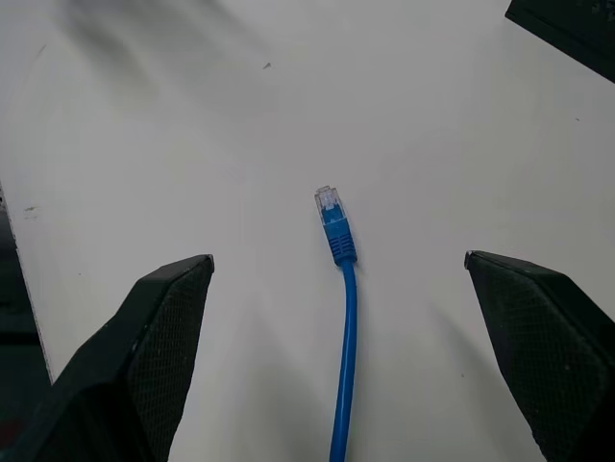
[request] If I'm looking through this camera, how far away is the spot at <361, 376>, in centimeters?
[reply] About 14 centimeters
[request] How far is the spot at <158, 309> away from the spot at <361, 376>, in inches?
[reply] About 4 inches
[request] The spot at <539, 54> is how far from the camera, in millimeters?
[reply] About 256 millimeters
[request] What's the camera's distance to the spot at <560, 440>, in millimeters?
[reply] About 66 millimeters
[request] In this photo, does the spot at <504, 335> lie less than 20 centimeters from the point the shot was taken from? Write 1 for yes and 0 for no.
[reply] 1
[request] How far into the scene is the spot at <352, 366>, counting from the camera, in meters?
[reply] About 0.13 meters
